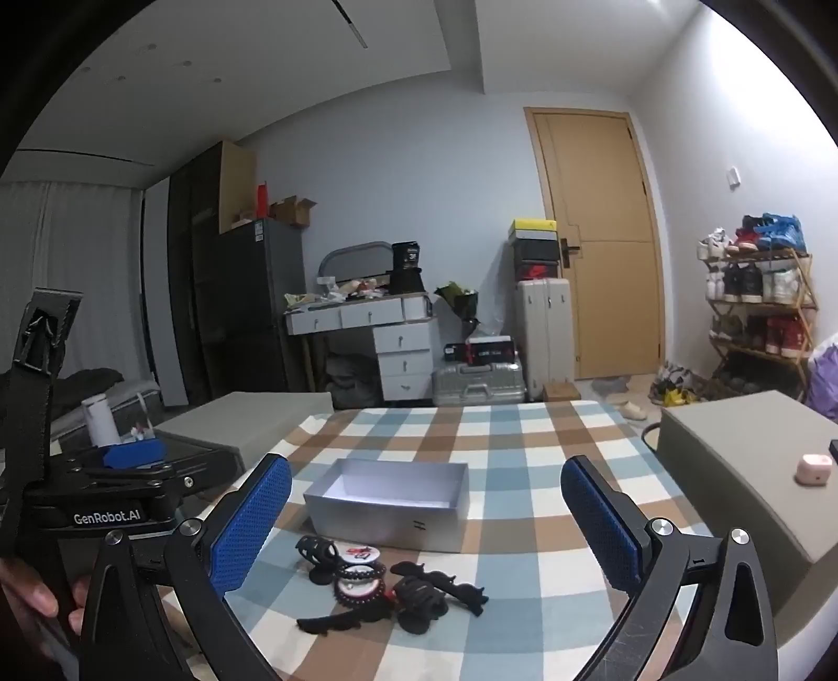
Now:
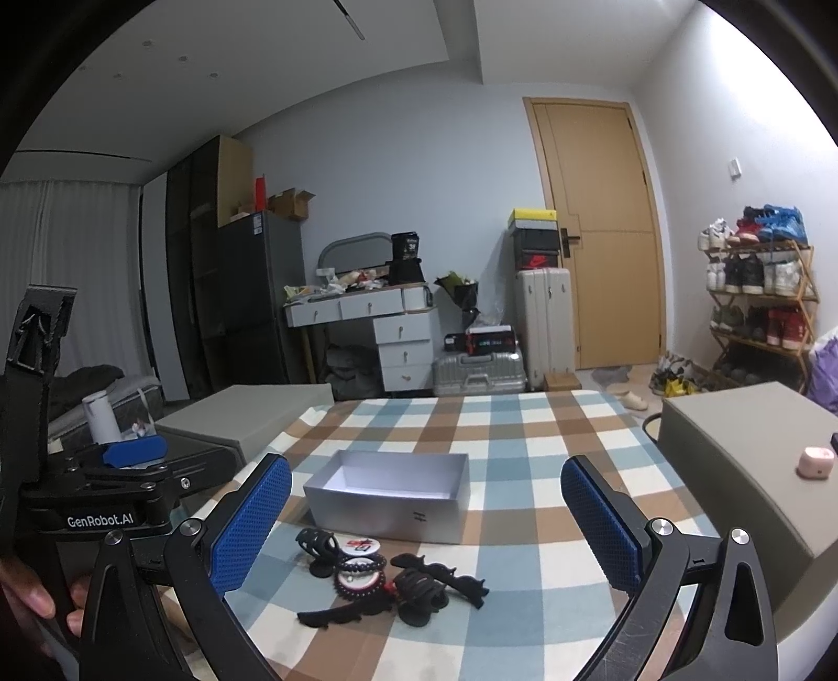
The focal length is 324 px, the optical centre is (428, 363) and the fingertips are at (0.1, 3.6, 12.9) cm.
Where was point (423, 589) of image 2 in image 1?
[423, 597]
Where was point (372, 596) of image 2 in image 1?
[371, 603]
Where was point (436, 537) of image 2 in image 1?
[436, 545]
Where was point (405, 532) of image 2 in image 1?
[404, 540]
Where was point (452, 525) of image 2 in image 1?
[451, 534]
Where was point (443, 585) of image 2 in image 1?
[443, 593]
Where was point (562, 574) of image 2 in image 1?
[561, 582]
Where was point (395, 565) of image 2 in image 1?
[395, 573]
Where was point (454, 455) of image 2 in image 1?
[453, 464]
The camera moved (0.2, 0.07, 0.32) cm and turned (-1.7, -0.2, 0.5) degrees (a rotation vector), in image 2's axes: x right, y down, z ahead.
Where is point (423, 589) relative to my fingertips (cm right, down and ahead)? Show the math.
Match in image 1: (423, 597)
Lens distortion: too large to triangulate
Depth ~ 21.3 cm
Right of the camera ~ -0.4 cm
Down from the camera ~ 18.2 cm
From the fingertips = (right, down, depth) - fingertips = (-0.4, 18.2, 21.3) - (0.1, 3.6, 12.9) = (-0.5, 14.6, 8.4) cm
Would closing now pinch that exact spot? no
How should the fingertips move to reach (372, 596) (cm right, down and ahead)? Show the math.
Match in image 1: (371, 603)
Lens distortion: too large to triangulate
Depth ~ 23.4 cm
Right of the camera ~ -5.1 cm
Down from the camera ~ 21.1 cm
From the fingertips = (right, down, depth) - fingertips = (-5.1, 21.1, 23.4) - (0.1, 3.6, 12.9) = (-5.2, 17.5, 10.5) cm
Would closing now pinch that exact spot? no
